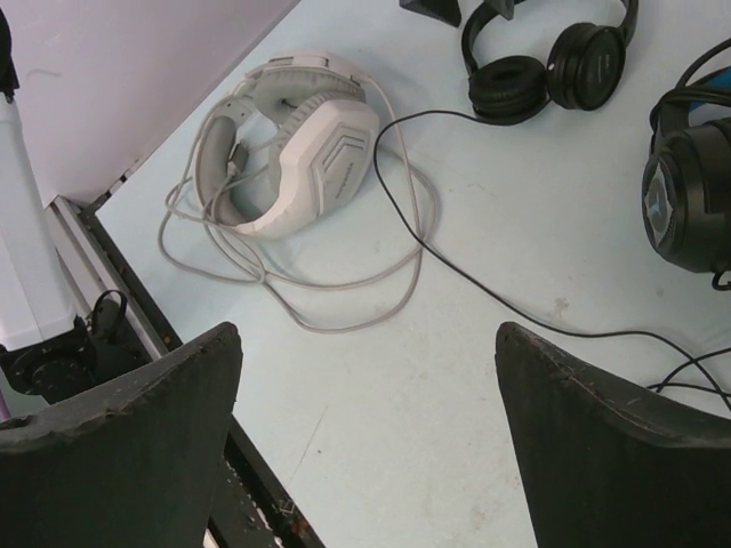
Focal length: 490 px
(1) How far back from the lens is the point at (313,202)?
Solution: approx. 44.7 cm
(2) Depth of the point at (690,106) from the viewer?
Solution: approx. 35.5 cm
(3) How far is it from the point at (690,106) over to the point at (500,104)?
Solution: approx. 14.2 cm
(4) For the log: distance between the point at (657,204) and the point at (313,202)?
Solution: approx. 27.3 cm
(5) Depth reading at the point at (500,104)?
Solution: approx. 42.7 cm
(6) How far does the camera sit from the point at (657,204)?
Solution: approx. 33.7 cm
